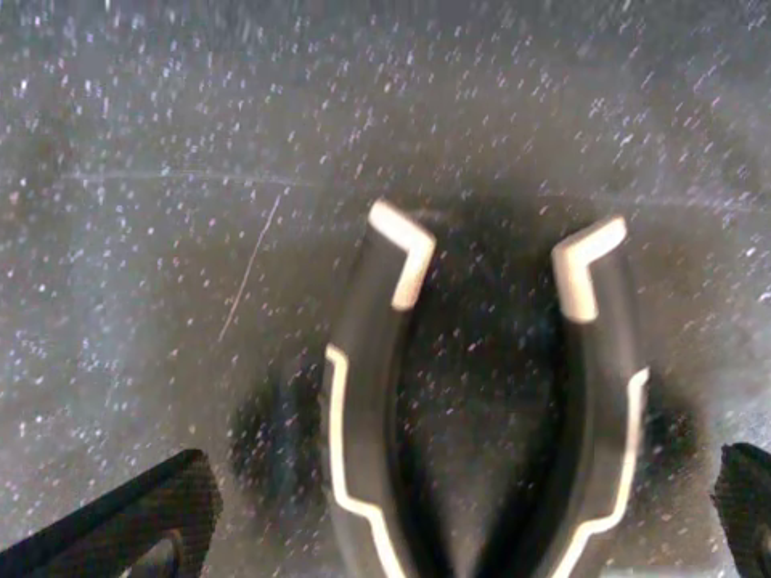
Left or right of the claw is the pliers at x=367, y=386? left
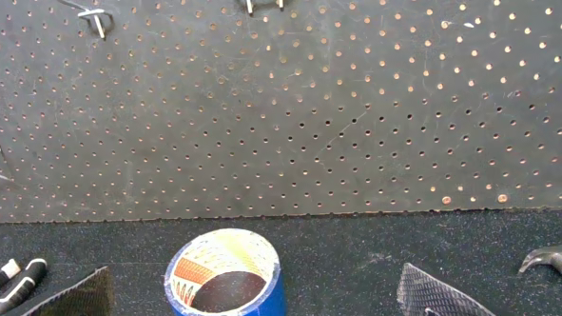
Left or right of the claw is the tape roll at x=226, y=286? left
